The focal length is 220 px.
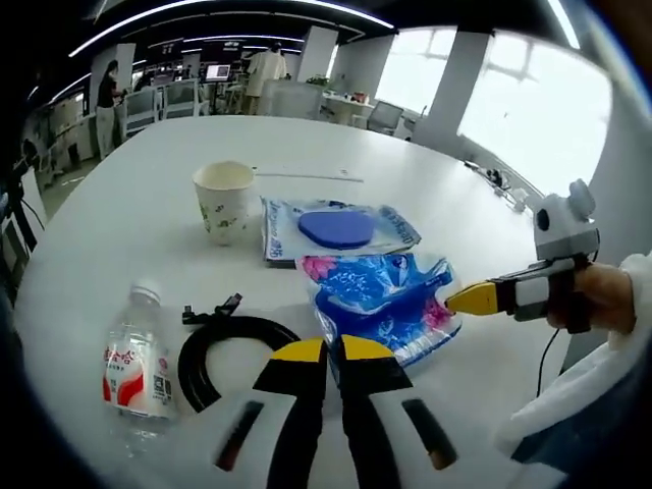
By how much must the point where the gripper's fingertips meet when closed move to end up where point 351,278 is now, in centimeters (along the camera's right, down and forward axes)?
(1.5, -2.7, 1.3)

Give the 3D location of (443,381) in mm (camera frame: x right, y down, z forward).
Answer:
(114, 143, 166)

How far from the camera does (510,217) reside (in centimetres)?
66.4

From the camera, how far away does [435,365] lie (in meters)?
0.18

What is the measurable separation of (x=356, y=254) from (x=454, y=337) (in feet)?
0.53

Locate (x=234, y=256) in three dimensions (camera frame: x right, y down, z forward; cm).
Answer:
(-11.2, 1.5, 22.7)

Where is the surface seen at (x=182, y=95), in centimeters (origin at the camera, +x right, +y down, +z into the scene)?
(-167.4, -163.9, 151.8)

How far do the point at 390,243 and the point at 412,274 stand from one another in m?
0.13

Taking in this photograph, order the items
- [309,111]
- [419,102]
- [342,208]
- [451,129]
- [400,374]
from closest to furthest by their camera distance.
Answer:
[400,374], [342,208], [309,111], [451,129], [419,102]

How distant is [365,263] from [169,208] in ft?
0.97

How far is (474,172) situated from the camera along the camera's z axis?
108.2 cm

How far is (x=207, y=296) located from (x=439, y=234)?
15.12 inches

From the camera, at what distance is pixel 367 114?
2943 millimetres

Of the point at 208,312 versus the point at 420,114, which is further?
the point at 420,114

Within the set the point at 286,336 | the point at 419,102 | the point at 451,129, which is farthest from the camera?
the point at 419,102

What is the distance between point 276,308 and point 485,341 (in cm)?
26.6

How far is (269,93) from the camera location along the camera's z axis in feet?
3.95

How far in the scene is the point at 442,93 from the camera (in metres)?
2.12

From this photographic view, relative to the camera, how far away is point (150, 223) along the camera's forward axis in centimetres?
22.1

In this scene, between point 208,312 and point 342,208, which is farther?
point 342,208

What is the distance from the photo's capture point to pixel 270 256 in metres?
0.23

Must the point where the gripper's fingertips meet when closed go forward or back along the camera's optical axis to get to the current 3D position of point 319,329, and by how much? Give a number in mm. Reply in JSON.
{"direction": "forward", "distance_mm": 66}

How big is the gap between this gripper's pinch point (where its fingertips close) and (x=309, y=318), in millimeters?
78

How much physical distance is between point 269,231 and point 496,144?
8.582 feet

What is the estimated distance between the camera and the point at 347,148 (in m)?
0.63

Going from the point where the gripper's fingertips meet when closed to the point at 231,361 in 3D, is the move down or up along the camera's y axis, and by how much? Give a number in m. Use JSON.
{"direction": "down", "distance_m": 0.048}
